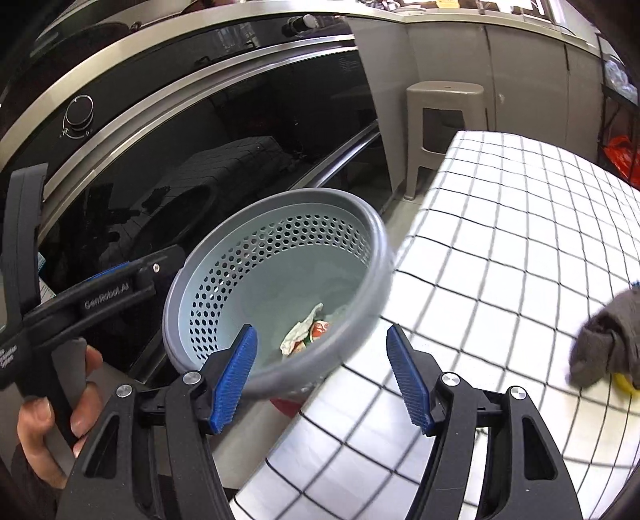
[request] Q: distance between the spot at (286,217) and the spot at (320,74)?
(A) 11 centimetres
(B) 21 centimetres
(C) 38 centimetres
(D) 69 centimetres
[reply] C
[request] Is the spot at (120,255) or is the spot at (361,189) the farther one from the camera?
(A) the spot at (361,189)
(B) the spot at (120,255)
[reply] A
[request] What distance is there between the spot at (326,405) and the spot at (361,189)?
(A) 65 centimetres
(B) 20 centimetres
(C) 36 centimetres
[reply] A
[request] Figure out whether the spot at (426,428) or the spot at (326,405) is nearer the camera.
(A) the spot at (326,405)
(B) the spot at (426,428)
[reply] B
